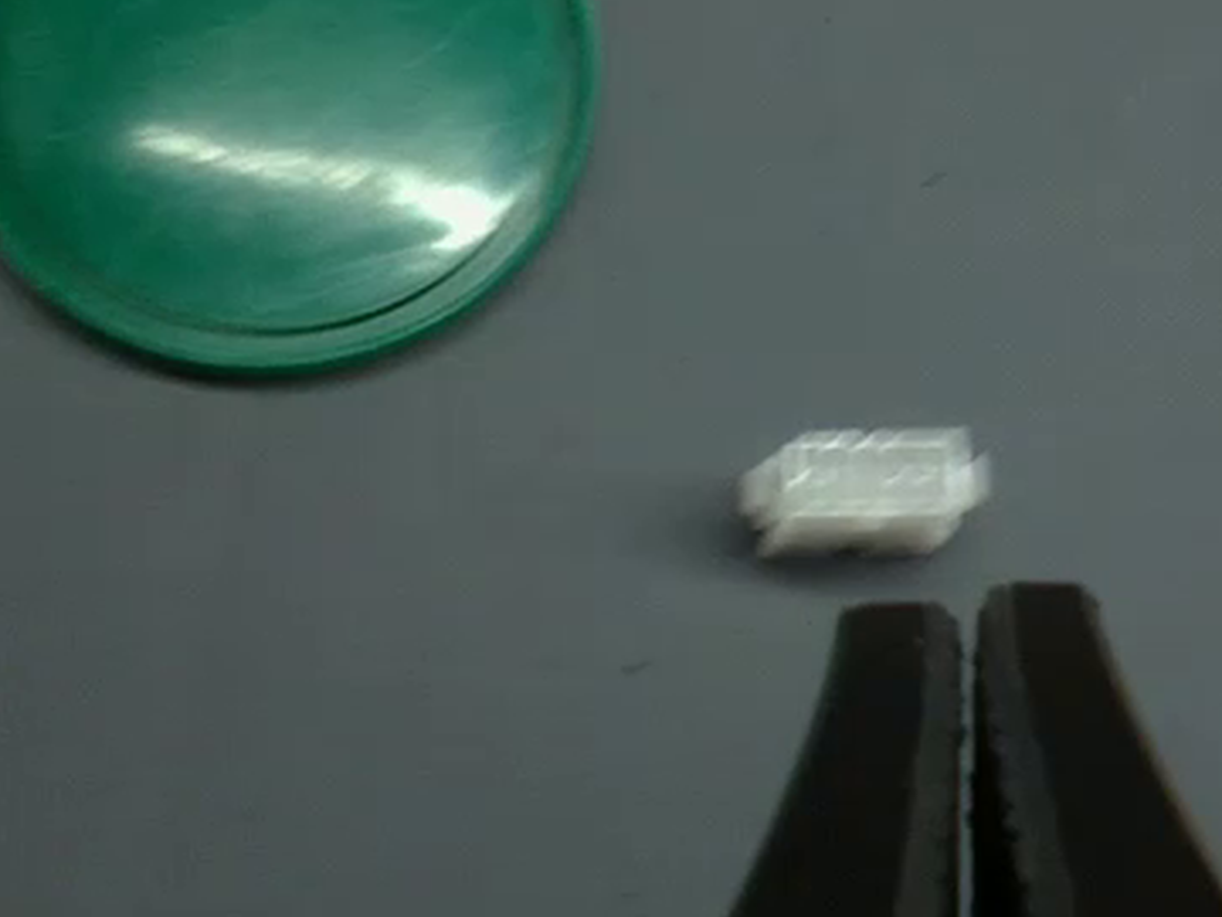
Input: Which is shorter in length in real life, the green lid or the white terminal?
Output: white terminal
Input: To bring the white terminal to the green lid, is the motion to the right or to the left in the image?
Output: left
Input: Relative to the white terminal, is the green lid up or down in the image?
Output: up
